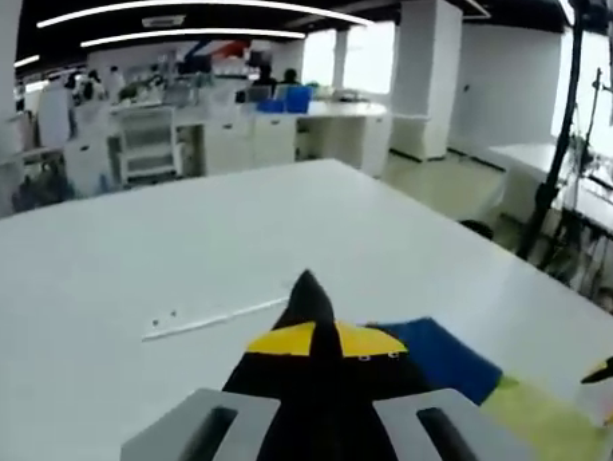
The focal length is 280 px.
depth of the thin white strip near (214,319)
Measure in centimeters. 39.1 centimeters
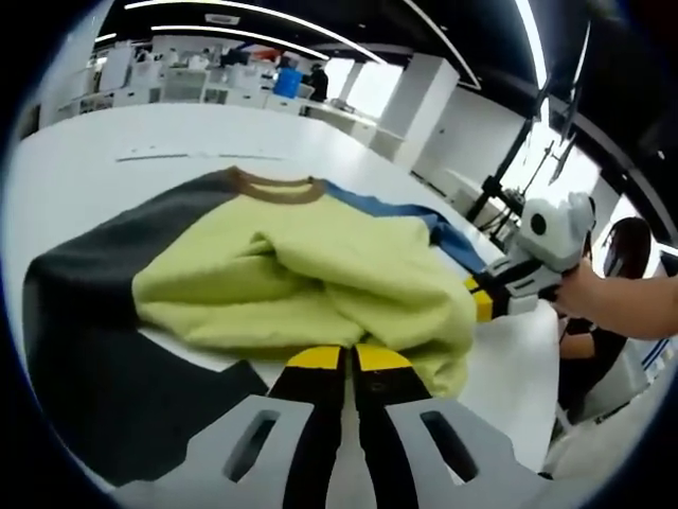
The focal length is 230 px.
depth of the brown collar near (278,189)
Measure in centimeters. 25.7 centimeters
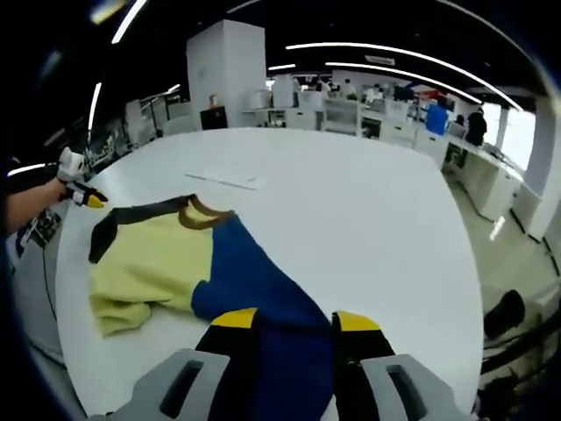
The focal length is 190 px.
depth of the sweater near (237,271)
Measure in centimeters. 21.6 centimeters
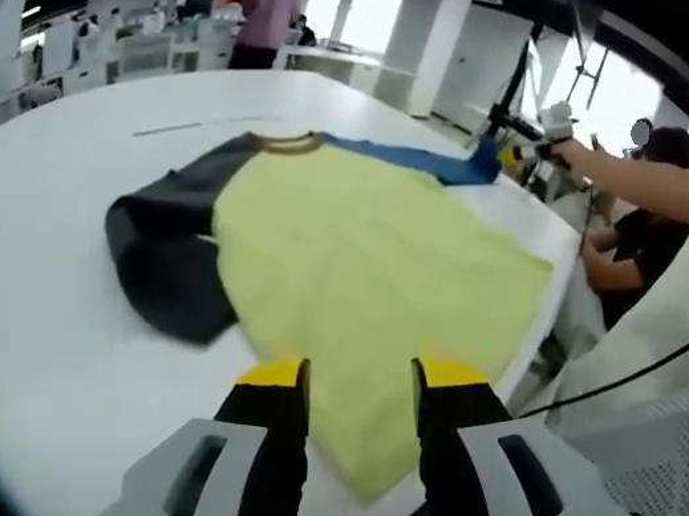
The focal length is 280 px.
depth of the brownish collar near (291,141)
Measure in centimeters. 41.1 centimeters
